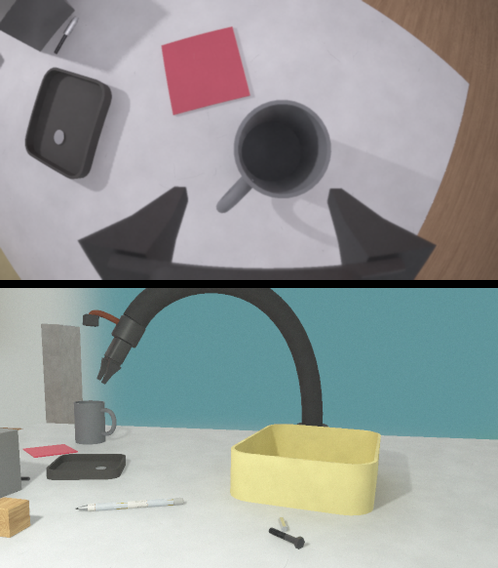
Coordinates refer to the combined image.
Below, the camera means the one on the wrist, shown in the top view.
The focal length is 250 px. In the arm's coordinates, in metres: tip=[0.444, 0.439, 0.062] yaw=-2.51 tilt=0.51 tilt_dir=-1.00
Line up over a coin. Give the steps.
Coin: at (59, 137)
Spot straight below the gripper: (255, 184)
Gap right in the picture ≈ -0.241 m
Gap up in the picture ≈ 0.034 m
Picture right, in the arm's axes = (cos(yaw), sin(yaw)) = (cos(-2.51), sin(-2.51)) = (-0.807, -0.590)
Picture up, in the arm's axes = (-sin(yaw), cos(yaw)) = (0.590, -0.807)
Move = gap right × picture right + gap up × picture up = -0.241 × (-0.807, -0.590) + 0.034 × (0.590, -0.807) = (0.215, 0.115) m
New position = tip + move = (0.444, 0.439) + (0.215, 0.115) = (0.659, 0.554) m
Length of the move = √(0.215² + 0.115²) = 0.244 m
Already lined up (within 0.02 m)? 0.244 ≥ 0.02, so no
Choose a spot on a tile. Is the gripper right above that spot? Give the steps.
Tile: at (204, 71)
Spot straight below the gripper: (255, 184)
Gap right in the picture ≈ -0.053 m
Gap up in the picture ≈ 0.108 m
Picture right, in the arm's axes = (cos(yaw), sin(yaw)) = (cos(-2.51), sin(-2.51)) = (-0.807, -0.590)
Picture up, in the arm's axes = (-sin(yaw), cos(yaw)) = (0.590, -0.807)
Move = gap right × picture right + gap up × picture up = -0.053 × (-0.807, -0.590) + 0.108 × (0.590, -0.807) = (0.106, -0.056) m
New position = tip + move = (0.444, 0.439) + (0.106, -0.056) = (0.550, 0.383) m
Length of the move = √(0.106² + (-0.056)²) = 0.120 m
Lined up (within 0.02 m)? 0.120 ≥ 0.02, so no
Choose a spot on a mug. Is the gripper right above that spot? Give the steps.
Mug: at (278, 153)
Spot straight below the gripper: (255, 184)
Gap right in the picture ≈ 0.026 m
Gap up in the picture ≈ 0.022 m
Picture right, in the arm's axes = (cos(yaw), sin(yaw)) = (cos(-2.51), sin(-2.51)) = (-0.807, -0.590)
Picture up, in the arm's axes = (-sin(yaw), cos(yaw)) = (0.590, -0.807)
Move = gap right × picture right + gap up × picture up = 0.026 × (-0.807, -0.590) + 0.022 × (0.590, -0.807) = (-0.008, -0.033) m
New position = tip + move = (0.444, 0.439) + (-0.008, -0.033) = (0.436, 0.406) m
Length of the move = √((-0.008)² + (-0.033)²) = 0.034 m
Lined up (within 0.02 m)? 0.034 ≥ 0.02, so no
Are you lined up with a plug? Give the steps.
Plug: at (67, 33)
Spot straight below the gripper: (255, 184)
Gap right in the picture ≈ -0.255 m
Gap up in the picture ≈ 0.177 m
Picture right, in the arm's axes = (cos(yaw), sin(yaw)) = (cos(-2.51), sin(-2.51)) = (-0.807, -0.590)
Picture up, in the arm's axes = (-sin(yaw), cos(yaw)) = (0.590, -0.807)
Move = gap right × picture right + gap up × picture up = -0.255 × (-0.807, -0.590) + 0.177 × (0.590, -0.807) = (0.310, 0.008) m
New position = tip + move = (0.444, 0.439) + (0.310, 0.008) = (0.754, 0.447) m
Length of the move = √(0.310² + 0.008²) = 0.310 m
Lined up (within 0.02 m)? 0.310 ≥ 0.02, so no
